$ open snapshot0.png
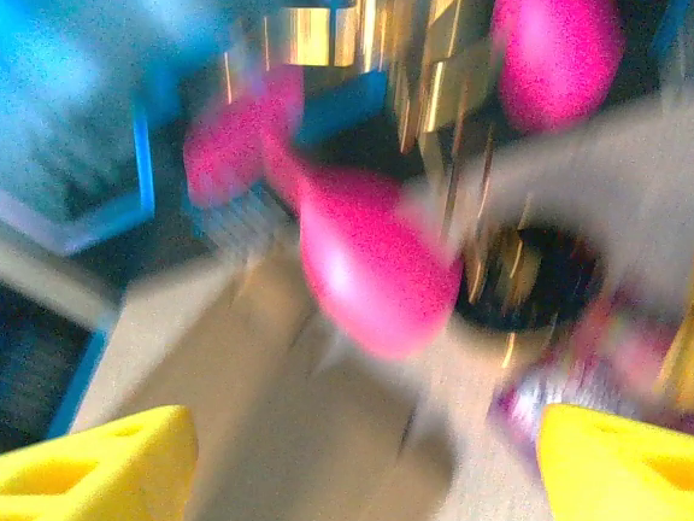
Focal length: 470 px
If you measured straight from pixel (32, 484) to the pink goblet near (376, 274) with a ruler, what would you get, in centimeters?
about 21.7 cm
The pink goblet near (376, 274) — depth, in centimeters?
about 27.8 cm
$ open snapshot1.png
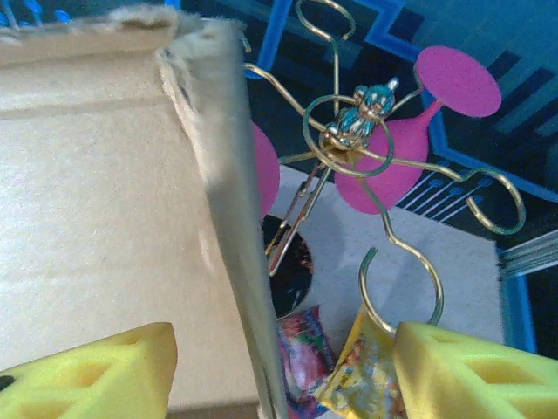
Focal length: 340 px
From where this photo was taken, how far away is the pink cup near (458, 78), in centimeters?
about 27.2 cm
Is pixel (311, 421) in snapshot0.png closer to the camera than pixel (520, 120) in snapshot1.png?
nope
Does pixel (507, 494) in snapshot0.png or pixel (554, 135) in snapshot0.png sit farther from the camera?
pixel (554, 135) in snapshot0.png
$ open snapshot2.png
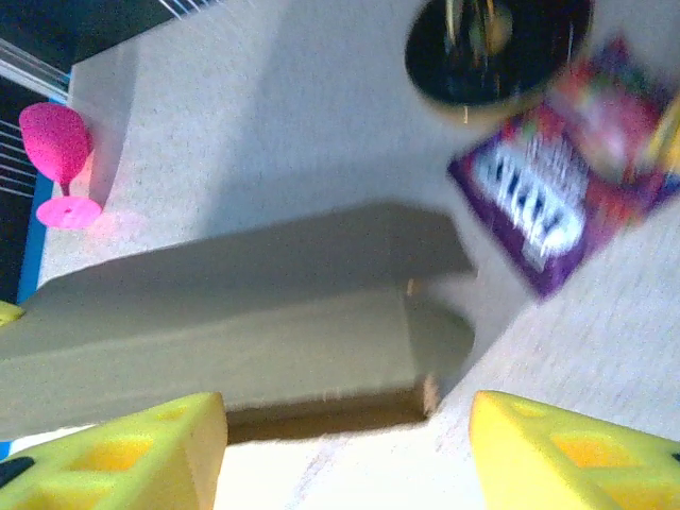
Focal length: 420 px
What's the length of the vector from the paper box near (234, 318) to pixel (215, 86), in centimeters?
about 42.9 cm
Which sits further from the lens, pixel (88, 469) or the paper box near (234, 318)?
the paper box near (234, 318)
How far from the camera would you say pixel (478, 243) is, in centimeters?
about 35.0 cm
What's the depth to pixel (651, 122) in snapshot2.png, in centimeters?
about 27.8 cm
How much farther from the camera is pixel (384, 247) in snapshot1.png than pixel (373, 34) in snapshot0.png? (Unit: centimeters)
28.2 cm
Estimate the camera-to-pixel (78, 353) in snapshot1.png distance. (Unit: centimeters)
about 7.3 cm
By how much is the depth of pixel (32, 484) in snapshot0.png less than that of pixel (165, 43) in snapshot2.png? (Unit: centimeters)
53.0 cm
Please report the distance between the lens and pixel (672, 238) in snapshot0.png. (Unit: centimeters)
about 39.6 cm
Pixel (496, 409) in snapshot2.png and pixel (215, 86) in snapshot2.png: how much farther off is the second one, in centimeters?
about 45.7 cm
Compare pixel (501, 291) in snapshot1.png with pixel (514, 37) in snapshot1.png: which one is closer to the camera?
pixel (514, 37) in snapshot1.png
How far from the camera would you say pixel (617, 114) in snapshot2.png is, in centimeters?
about 28.7 cm
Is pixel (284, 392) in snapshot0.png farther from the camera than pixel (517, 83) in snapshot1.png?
yep
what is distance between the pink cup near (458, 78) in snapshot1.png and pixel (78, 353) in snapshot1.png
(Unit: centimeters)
about 30.5 cm
